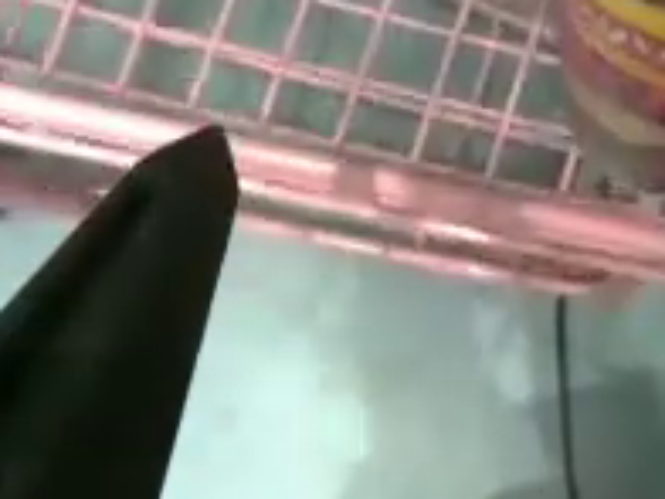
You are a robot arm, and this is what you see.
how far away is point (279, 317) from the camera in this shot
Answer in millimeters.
The depth is 1003mm.

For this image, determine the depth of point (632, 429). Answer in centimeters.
The depth is 96.3cm.

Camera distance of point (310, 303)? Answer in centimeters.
I'd say 99.6cm.

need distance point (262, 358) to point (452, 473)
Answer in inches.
Around 7.7in, point to point.

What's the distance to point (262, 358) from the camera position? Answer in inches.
39.7in, roughly.

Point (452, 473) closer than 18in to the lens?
No.

